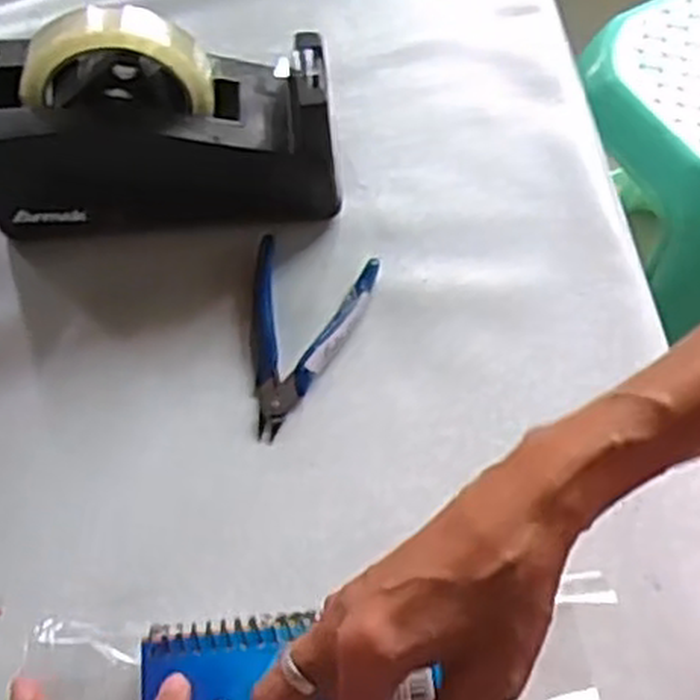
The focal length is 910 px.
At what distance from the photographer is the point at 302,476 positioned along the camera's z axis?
1.561 feet

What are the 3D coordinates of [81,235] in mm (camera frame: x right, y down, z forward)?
(-159, -68, 531)

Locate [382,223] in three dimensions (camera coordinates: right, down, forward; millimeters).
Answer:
(19, -76, 545)

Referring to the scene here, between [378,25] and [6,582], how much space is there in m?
0.430

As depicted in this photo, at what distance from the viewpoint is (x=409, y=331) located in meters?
0.512

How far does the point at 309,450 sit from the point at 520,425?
0.113 m

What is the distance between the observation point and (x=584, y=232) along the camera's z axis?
548 millimetres

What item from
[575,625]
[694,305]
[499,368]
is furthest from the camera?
[694,305]

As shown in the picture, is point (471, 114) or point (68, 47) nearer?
point (68, 47)

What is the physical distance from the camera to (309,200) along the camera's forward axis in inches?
20.93

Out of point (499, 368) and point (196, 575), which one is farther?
point (499, 368)

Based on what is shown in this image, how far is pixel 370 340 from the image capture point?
0.505m

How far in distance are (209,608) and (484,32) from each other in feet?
1.383

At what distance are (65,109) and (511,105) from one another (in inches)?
11.23

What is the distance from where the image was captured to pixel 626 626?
17.39 inches

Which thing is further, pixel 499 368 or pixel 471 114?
pixel 471 114

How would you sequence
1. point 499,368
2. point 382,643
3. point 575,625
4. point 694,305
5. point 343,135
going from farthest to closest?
1. point 694,305
2. point 343,135
3. point 499,368
4. point 575,625
5. point 382,643

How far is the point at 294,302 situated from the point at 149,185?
0.105 m

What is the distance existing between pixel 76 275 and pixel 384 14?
28.8 centimetres

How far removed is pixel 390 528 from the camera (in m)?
0.465

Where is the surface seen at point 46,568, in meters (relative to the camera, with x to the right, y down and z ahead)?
(-0.149, 0.107, 0.449)

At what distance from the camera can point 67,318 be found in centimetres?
51.2

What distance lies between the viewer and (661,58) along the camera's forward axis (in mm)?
934
